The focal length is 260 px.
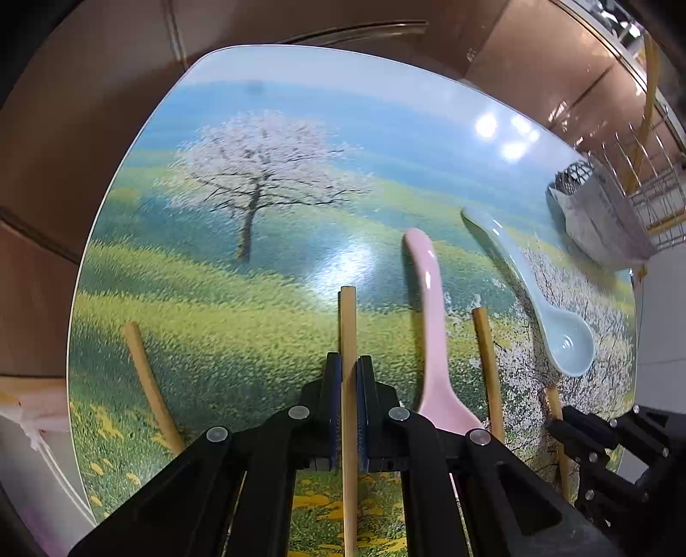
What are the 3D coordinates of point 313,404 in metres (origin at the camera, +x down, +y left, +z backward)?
(0.038, 0.012, -0.083)

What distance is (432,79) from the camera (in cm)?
20.3

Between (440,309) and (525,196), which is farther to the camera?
(525,196)

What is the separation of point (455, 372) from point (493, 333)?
0.038 m

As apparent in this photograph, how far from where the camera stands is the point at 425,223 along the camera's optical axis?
0.512ft

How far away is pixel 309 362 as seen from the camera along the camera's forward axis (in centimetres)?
12.7

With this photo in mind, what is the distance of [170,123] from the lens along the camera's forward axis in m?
0.142

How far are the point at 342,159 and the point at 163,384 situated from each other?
17.2 cm

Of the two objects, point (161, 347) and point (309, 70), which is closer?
point (161, 347)

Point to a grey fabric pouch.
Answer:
(600, 214)

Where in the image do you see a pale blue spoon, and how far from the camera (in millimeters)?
[540, 295], 150 millimeters

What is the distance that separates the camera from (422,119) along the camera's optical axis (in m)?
0.181

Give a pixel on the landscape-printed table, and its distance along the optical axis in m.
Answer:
(257, 128), 0.152 m

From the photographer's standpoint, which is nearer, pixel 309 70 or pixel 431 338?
pixel 431 338

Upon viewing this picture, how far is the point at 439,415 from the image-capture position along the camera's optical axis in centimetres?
12.3

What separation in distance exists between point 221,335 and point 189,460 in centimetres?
7.8

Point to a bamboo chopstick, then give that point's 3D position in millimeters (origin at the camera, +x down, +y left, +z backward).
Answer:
[347,317], at (13, 0, -134)

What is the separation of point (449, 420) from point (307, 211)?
0.141 meters

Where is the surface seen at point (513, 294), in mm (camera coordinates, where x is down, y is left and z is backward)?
(2, -114, -157)

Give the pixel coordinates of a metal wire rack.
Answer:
(651,184)

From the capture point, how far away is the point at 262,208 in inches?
5.51

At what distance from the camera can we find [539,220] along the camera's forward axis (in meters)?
0.181

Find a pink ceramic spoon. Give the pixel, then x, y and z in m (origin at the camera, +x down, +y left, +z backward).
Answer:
[431,334], at (0.022, -0.042, -0.127)
